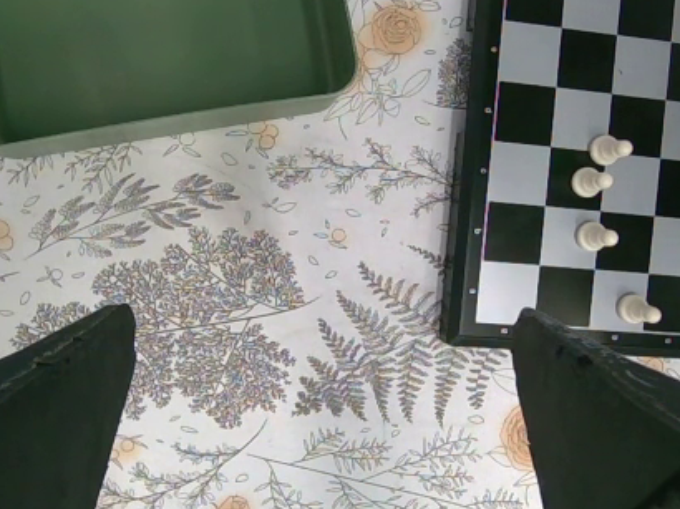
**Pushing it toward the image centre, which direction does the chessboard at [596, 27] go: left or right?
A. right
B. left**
B.

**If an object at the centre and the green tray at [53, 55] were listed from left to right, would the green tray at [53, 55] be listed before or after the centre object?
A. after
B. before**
B.

